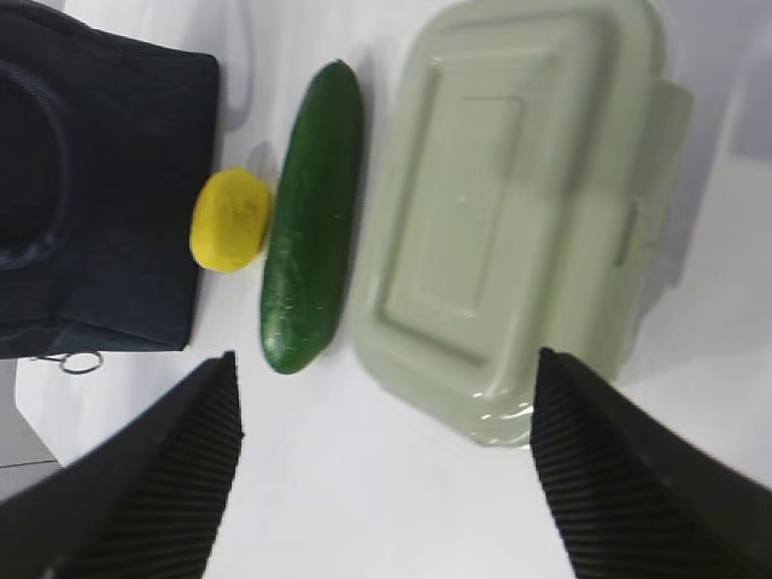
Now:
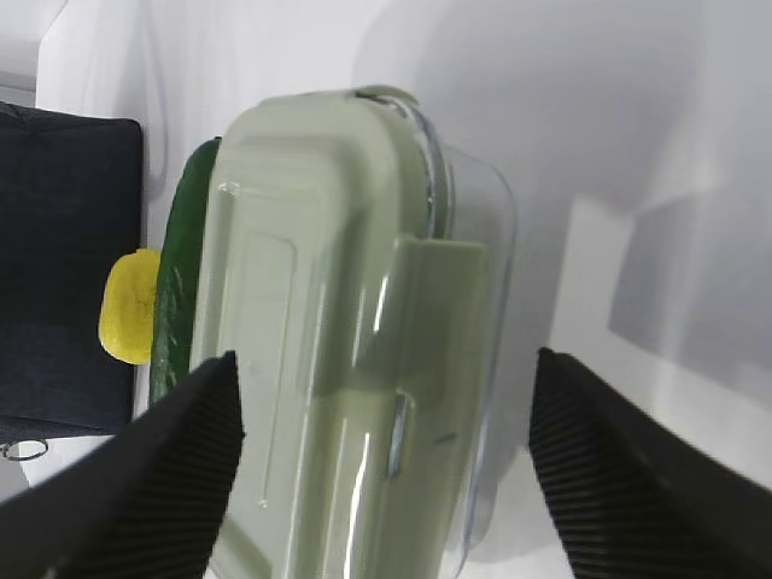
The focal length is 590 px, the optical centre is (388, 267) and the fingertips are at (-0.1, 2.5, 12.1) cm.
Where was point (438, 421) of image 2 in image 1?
[651, 230]
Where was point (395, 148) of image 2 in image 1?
[644, 9]
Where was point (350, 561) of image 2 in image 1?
[582, 324]
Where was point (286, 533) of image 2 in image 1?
[508, 323]
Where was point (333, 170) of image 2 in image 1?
[581, 31]
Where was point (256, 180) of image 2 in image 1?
[473, 54]
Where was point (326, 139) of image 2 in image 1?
[572, 9]
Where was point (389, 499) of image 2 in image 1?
[613, 283]
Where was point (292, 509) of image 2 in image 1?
[518, 297]
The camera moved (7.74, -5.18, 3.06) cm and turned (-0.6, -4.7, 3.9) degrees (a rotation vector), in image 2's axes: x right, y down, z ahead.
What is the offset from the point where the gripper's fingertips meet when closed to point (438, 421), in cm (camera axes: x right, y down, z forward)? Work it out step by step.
In image 1: (651, 230)
Lens distortion: small
Corrected for the turn = (651, 230) rotated by (0.6, 4.7, -3.9) degrees = (708, 202)
Parallax in x = 708 - 438 = 270 px
Pixels from centre = 708 - 388 = 320 px
Depth = (focal length * move right - pixels from centre * move ahead) / parallax = (590 * 7.74 - 320 * 3.06) / 270 = (4566.6 - 979.2) / 270 = 3587.4 / 270 = 13.3 cm
Right of the camera = (x - centre x) * depth / focal length = (438 - 388) * 13.3 / 590 = 1.1 cm
Down from the camera = (y - centre y) * depth / focal length = (421 - 267) * 13.3 / 590 = 3.5 cm
Offset = (right, down, depth) - fingertips = (1.1, 3.5, 13.3) - (-0.1, 2.5, 12.1) = (1.2, 1.0, 1.2) cm
Would the fingertips close on that exact spot? maybe
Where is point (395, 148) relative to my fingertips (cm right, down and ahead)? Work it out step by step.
In image 1: (644, 9)
Lens distortion: small
Corrected for the turn = (644, 9) rotated by (0.6, 4.7, -3.9) degrees = (686, -28)
Parallax in x = 686 - 395 = 291 px
Pixels from centre = 686 - 388 = 298 px
Depth = (focal length * move right - pixels from centre * move ahead) / parallax = (590 * 7.74 - 298 * 3.06) / 291 = (4566.6 - 911.88) / 291 = 3654.72 / 291 = 12.6 cm
Right of the camera = (x - centre x) * depth / focal length = (395 - 388) * 12.6 / 590 = 0.1 cm
Down from the camera = (y - centre y) * depth / focal length = (148 - 267) * 12.6 / 590 = -2.5 cm
Offset = (right, down, depth) - fingertips = (0.1, -2.5, 12.6) - (-0.1, 2.5, 12.1) = (0.2, -5.0, 0.5) cm
Would the fingertips close on that exact spot? no
